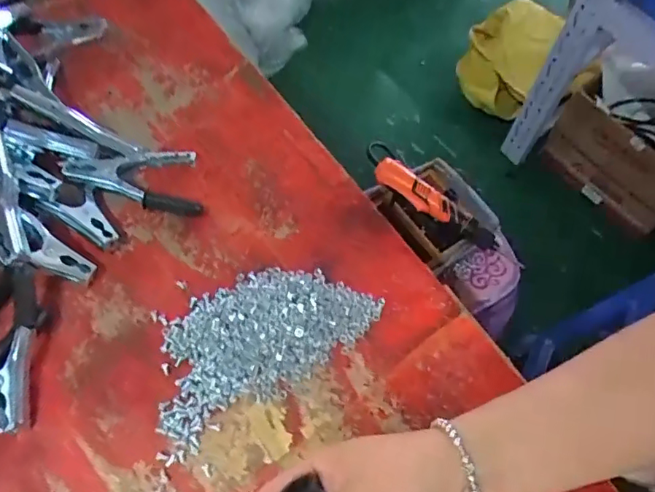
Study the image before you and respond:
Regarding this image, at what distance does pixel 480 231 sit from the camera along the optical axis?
0.90 meters

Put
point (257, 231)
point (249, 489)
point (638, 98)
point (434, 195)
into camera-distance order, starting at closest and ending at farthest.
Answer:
point (249, 489)
point (257, 231)
point (434, 195)
point (638, 98)

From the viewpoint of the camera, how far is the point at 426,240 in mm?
913

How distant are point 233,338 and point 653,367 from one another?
345 millimetres

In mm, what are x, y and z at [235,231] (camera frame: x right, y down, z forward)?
(-101, -16, 594)

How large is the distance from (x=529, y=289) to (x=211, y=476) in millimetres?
1267

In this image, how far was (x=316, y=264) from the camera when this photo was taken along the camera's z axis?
22.53 inches

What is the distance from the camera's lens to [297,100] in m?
2.07

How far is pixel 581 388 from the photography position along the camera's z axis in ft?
1.02

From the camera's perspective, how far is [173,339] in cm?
52.1

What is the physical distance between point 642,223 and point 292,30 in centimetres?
128.2

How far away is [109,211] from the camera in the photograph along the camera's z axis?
1.918 ft

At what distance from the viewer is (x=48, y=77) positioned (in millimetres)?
669

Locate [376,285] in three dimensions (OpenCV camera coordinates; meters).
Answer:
(0.052, 0.041, 0.568)

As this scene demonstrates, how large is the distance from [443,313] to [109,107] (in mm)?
464

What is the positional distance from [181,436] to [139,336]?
0.11m

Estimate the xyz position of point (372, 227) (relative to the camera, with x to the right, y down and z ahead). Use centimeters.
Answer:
(5.0, -2.1, 60.2)

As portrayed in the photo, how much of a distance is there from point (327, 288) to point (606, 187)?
4.250 feet

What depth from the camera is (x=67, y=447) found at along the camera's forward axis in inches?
18.70

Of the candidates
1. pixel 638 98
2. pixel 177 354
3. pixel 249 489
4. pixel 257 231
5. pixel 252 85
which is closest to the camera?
pixel 249 489

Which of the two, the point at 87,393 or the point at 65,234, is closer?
the point at 87,393

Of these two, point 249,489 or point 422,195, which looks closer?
point 249,489

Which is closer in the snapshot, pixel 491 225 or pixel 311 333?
pixel 311 333
